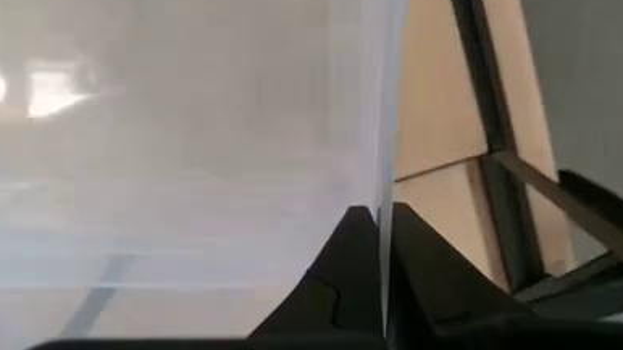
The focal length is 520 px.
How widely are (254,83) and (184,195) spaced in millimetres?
77

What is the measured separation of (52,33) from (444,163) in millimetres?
231

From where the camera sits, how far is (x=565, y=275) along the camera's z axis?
1.052ft

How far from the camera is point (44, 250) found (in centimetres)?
31.4

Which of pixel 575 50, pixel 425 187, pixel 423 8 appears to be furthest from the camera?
pixel 575 50

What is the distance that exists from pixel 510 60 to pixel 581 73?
0.99 m

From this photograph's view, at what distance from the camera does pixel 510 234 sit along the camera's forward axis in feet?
1.05

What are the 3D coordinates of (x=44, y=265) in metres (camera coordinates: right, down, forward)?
(-0.160, 0.054, 0.316)

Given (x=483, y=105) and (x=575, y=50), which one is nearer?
(x=483, y=105)

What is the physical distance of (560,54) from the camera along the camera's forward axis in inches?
43.89

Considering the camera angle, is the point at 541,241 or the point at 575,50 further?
the point at 575,50

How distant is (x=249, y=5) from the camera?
26.5cm

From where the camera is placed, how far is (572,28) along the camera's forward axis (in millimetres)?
1098

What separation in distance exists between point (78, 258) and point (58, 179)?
49 millimetres

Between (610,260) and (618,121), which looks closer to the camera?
(610,260)

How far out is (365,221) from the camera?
9.6cm

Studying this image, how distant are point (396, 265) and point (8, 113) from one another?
287mm

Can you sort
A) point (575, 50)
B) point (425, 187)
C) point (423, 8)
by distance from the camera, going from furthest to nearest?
point (575, 50) → point (425, 187) → point (423, 8)

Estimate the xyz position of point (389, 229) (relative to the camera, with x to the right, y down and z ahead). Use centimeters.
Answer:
(1.4, 0.9, 9.1)

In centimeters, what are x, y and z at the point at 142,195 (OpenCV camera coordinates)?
(-9.6, 1.2, 30.0)

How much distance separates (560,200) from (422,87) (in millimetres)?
107

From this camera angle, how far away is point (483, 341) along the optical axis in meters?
0.05

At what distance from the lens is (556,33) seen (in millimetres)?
1102
